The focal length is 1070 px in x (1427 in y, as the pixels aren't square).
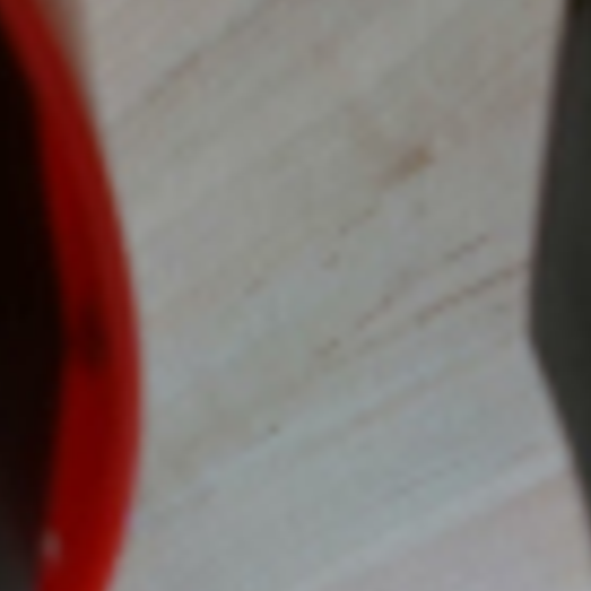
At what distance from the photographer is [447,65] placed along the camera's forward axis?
0.531 feet

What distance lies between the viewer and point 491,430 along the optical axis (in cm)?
19.4

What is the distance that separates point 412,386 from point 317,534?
0.03 meters

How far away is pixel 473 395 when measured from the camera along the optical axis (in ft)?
0.62

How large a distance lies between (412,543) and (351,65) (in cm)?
7.8

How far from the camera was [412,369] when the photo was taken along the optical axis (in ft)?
0.61

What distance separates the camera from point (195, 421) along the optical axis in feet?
0.62

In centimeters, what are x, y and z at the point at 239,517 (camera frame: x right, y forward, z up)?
(-1.1, 20.0, -3.1)

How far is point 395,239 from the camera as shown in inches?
6.87

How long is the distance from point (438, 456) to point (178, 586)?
55mm

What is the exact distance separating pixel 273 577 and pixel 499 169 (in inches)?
3.03

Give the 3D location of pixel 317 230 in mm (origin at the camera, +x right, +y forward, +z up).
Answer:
(3, 173, 8)

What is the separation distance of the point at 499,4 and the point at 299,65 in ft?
0.10

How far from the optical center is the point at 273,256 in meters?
0.17

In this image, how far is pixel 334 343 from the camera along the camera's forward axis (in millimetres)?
182

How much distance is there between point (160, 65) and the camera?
0.519 feet

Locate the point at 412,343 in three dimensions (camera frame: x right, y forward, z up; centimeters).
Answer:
(2.0, 18.3, -0.6)

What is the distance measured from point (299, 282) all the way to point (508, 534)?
6.3 cm
